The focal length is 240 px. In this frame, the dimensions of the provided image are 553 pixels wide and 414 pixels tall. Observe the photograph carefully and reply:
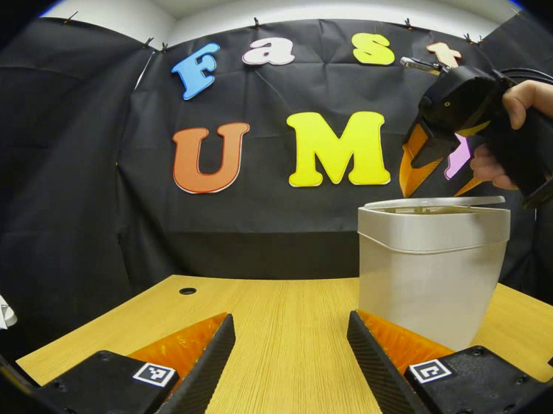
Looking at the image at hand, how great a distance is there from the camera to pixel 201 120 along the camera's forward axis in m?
0.781

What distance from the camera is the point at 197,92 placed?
2.592ft

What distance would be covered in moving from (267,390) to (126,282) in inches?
31.25

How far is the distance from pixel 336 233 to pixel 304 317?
32.6 centimetres

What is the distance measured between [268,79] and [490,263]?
2.915 ft

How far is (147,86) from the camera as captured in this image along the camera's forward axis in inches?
31.39

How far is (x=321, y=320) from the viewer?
0.428m

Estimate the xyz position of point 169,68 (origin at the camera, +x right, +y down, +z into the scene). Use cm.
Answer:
(-49.3, -71.5, 80.4)

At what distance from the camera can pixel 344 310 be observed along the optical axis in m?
0.460

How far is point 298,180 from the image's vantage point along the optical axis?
73.2 cm

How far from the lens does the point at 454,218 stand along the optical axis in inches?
7.44

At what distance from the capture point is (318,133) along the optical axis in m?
0.732

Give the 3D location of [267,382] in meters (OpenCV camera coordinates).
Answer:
(-0.019, 0.283, 0.245)

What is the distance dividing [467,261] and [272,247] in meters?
0.581

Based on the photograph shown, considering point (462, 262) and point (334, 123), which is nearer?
point (462, 262)

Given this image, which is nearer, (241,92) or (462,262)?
(462,262)

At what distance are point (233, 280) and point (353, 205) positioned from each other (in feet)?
1.496

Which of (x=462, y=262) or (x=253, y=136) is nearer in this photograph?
(x=462, y=262)

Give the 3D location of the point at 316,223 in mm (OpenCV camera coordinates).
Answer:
(122, 57, 705)

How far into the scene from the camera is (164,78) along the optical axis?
0.802 meters

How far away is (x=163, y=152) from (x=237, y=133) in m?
0.289
